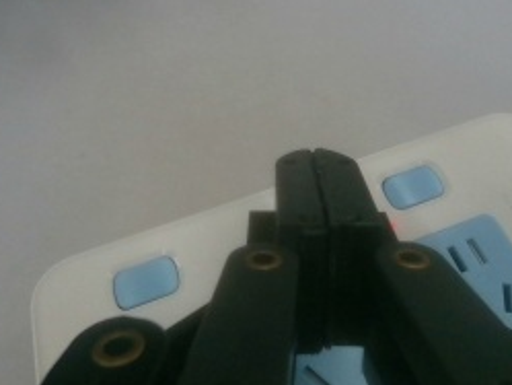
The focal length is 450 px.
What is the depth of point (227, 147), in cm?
18.3
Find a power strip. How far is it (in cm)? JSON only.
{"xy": [478, 190], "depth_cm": 13.7}
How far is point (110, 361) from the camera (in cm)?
5.4
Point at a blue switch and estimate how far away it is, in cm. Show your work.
Position in the image: (414, 186)
Edge pixels: (387, 196), (438, 178)
Size in pixels = √((438 − 387)² + (196 − 178)²) = 54 px
Real size ≈ 1.7 cm
Distance = focal length × real size / size in pixels = 450 × 1.7 / 54 = 14.2 cm
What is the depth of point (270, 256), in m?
0.072
